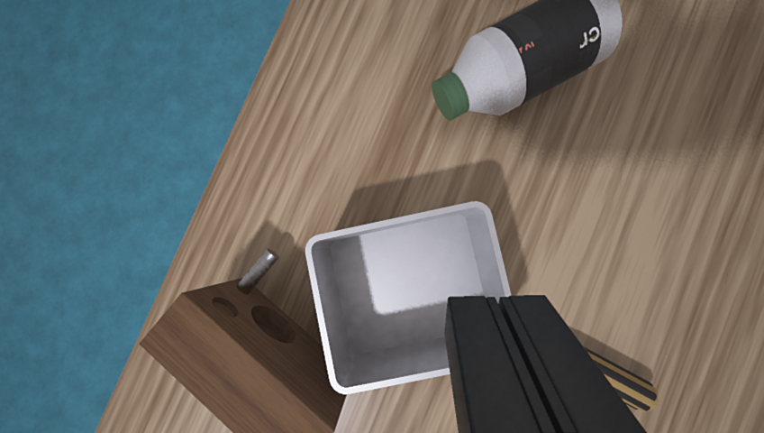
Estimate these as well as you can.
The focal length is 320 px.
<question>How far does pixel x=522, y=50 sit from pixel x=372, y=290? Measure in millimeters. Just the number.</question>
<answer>193</answer>
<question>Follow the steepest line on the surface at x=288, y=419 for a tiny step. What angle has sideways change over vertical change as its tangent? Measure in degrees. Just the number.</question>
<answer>90</answer>
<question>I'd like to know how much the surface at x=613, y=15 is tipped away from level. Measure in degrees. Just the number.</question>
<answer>25</answer>
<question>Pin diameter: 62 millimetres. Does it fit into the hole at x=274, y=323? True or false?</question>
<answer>False.</answer>
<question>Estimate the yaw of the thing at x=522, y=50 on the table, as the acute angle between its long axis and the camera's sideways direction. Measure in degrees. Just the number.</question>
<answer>28</answer>
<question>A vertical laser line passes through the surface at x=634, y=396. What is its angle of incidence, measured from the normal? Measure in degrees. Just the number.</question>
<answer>8</answer>
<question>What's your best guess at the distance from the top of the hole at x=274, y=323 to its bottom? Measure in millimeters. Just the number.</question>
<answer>14</answer>
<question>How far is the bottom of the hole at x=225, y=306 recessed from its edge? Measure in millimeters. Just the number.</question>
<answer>4</answer>
